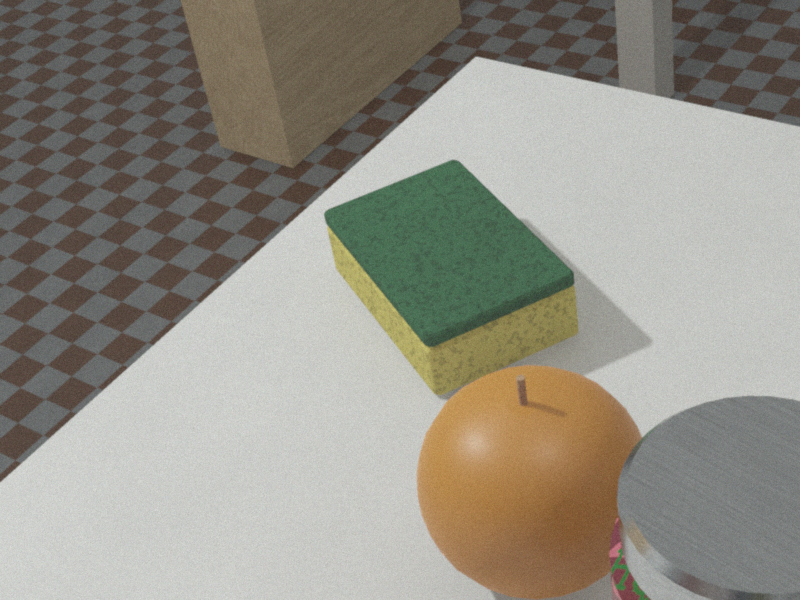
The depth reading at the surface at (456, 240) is 525 mm.
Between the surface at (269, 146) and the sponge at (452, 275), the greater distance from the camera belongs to the surface at (269, 146).
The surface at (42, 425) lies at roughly 1882 mm from the camera.
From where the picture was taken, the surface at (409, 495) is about 469 mm away.
